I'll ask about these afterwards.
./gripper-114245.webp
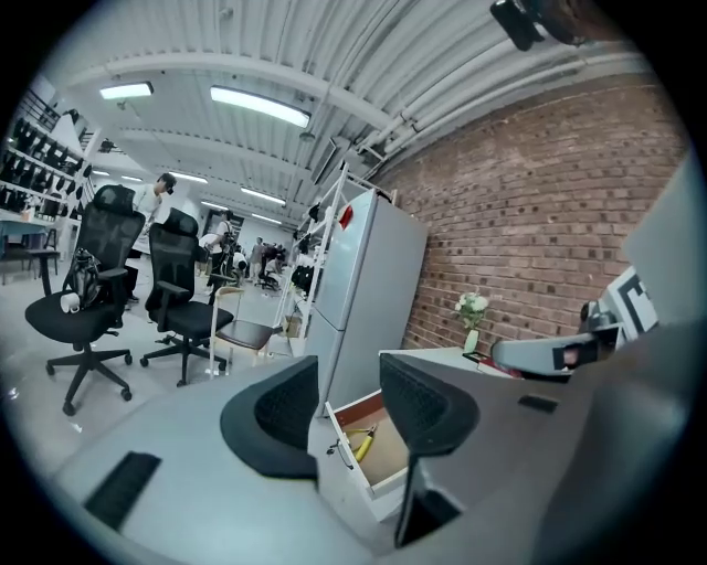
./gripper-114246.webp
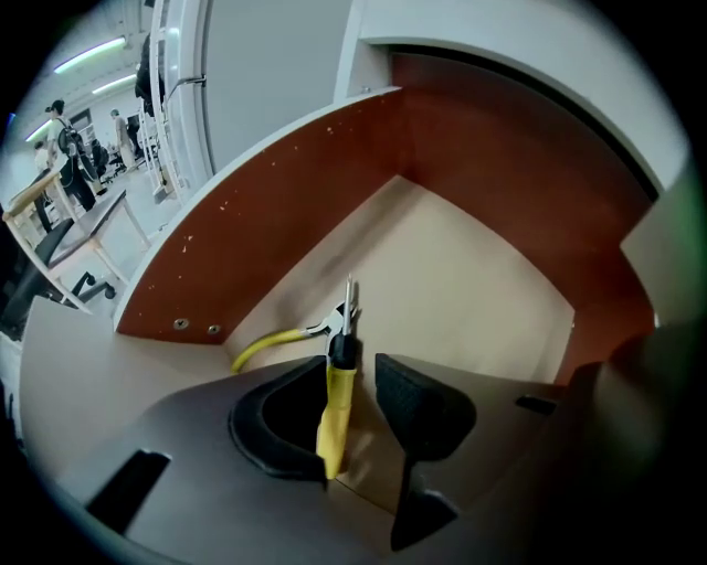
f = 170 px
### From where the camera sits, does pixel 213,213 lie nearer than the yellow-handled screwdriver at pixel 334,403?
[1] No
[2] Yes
[2] Yes

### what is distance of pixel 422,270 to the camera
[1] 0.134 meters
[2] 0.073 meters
[1] 0.134 meters

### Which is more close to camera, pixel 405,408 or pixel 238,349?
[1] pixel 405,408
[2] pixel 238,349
[1] pixel 405,408

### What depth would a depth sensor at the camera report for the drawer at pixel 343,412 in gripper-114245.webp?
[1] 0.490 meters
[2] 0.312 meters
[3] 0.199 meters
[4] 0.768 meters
[1] 0.490 meters

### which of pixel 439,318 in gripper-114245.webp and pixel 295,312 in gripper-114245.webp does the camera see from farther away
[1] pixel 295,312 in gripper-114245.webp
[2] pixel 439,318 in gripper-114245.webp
[1] pixel 295,312 in gripper-114245.webp

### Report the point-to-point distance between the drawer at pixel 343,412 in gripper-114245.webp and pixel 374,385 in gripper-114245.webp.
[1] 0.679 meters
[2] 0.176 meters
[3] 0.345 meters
[1] 0.679 meters

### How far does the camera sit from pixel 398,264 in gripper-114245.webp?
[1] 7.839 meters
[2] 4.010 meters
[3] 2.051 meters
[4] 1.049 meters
[4] 1.049 meters

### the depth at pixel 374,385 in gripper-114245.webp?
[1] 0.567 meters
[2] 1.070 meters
[2] 1.070 meters

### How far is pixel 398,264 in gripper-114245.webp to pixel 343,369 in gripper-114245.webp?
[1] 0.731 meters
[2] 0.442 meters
[1] 0.731 meters

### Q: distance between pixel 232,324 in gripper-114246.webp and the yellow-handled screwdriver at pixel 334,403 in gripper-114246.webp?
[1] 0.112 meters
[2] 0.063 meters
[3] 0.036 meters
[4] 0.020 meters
[1] 0.112 meters

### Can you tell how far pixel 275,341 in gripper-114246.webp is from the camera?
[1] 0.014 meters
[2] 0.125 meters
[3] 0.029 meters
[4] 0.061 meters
[2] 0.125 meters

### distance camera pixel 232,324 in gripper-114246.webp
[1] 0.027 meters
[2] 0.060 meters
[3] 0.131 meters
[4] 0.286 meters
[3] 0.131 meters

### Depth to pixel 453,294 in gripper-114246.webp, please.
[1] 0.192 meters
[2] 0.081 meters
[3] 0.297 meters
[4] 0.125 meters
[4] 0.125 meters

